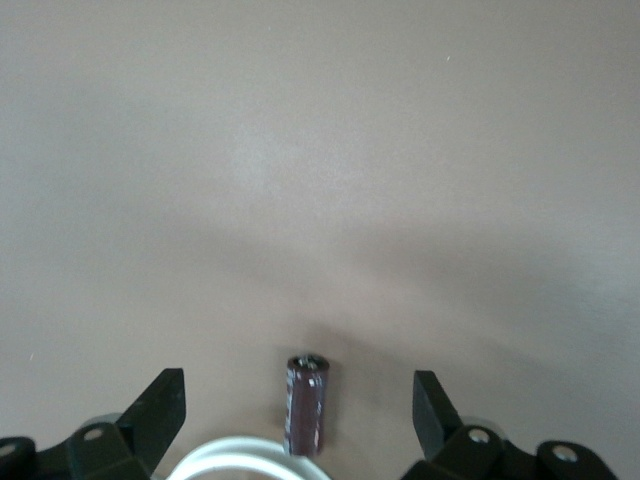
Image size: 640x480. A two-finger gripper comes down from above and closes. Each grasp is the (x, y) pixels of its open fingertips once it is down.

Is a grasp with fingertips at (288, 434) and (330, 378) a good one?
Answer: No

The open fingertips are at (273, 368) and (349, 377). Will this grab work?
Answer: Yes

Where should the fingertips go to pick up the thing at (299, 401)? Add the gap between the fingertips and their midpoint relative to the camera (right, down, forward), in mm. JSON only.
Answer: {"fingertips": [[278, 395], [341, 404]], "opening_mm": 46, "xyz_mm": [-10, 111, 276]}

